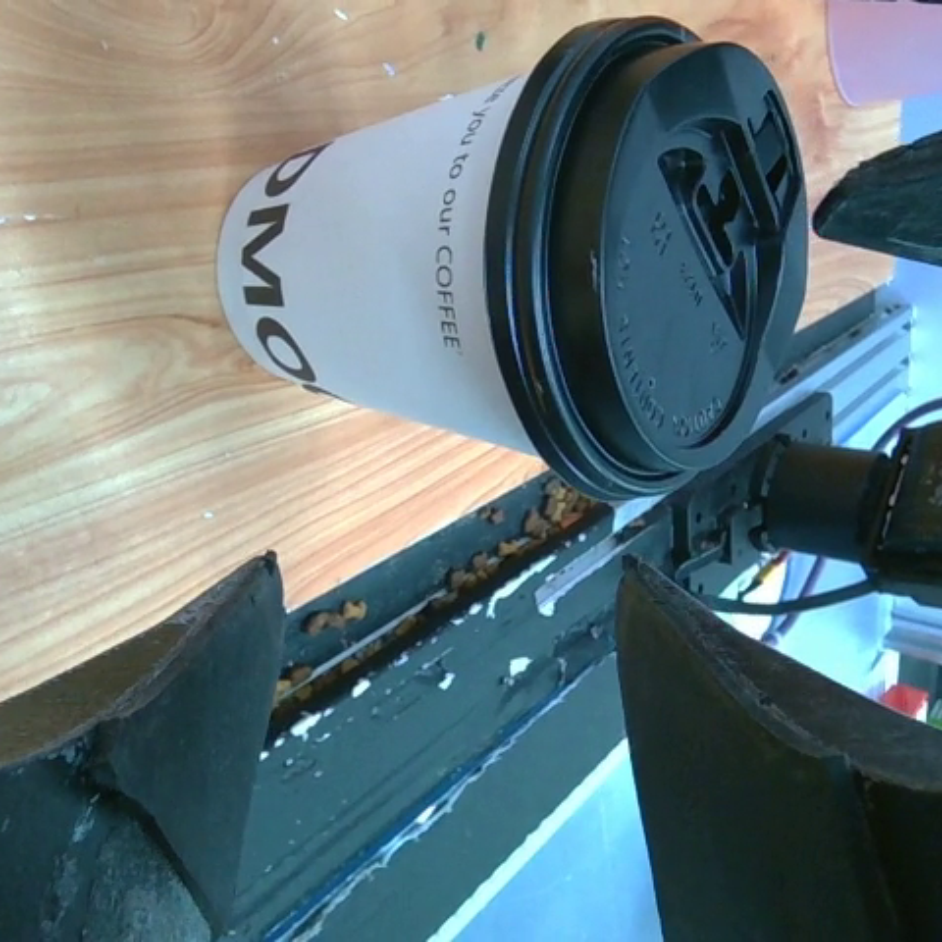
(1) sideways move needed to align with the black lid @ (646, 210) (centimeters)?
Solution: 3.4 centimeters to the right.
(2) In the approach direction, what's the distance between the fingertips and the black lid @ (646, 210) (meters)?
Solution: About 0.046 meters.
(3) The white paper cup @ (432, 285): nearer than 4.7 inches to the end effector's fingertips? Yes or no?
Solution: Yes.
